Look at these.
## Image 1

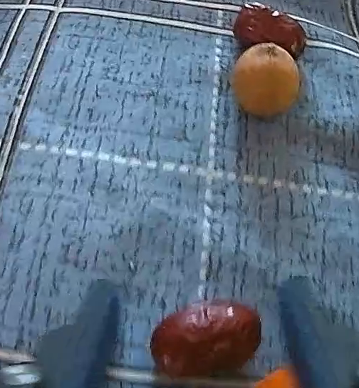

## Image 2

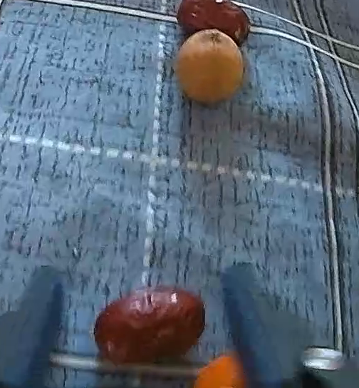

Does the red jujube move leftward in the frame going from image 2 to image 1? No
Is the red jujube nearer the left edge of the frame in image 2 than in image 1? Yes
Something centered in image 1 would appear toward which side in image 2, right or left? Left
